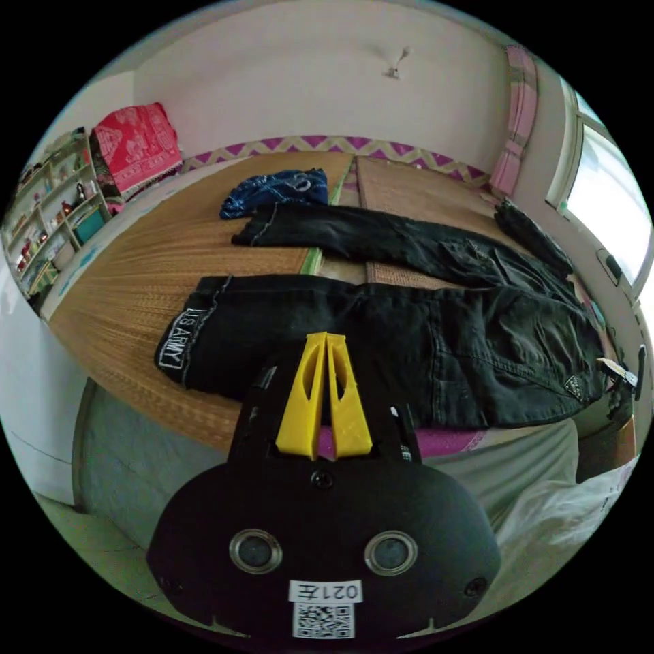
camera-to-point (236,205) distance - 38.9 cm
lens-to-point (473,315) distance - 24.5 cm
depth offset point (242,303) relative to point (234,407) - 5.7 cm
